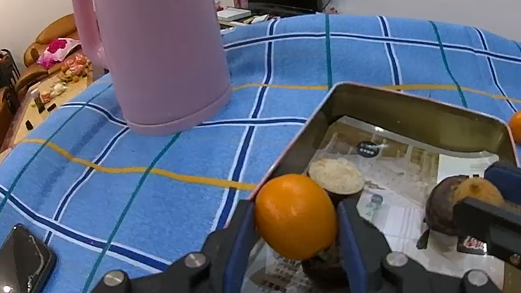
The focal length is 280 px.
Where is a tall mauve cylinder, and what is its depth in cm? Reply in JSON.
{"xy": [151, 28], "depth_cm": 20.8}
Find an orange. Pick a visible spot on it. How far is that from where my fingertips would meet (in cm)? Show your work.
Where the fingertips would meet: at (295, 210), depth ≈ 13.1 cm
Orange: at (296, 219), depth ≈ 10.9 cm
Ahead = object depth - fingertip depth = 10.9 - 13.1 = -2.2 cm
Right of the fingertips ≈ 0.1 cm
Down from the fingertips ≈ -0.2 cm
Total distance = sqrt(ahead^2 + right^2 + down^2) = sqrt((-2.2)^2 + 0.1^2 + (-0.2)^2) = 2.2 cm
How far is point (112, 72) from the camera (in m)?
0.234
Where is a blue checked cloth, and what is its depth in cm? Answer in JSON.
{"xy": [113, 199], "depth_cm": 18.7}
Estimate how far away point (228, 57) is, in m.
0.368
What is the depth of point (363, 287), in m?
0.071
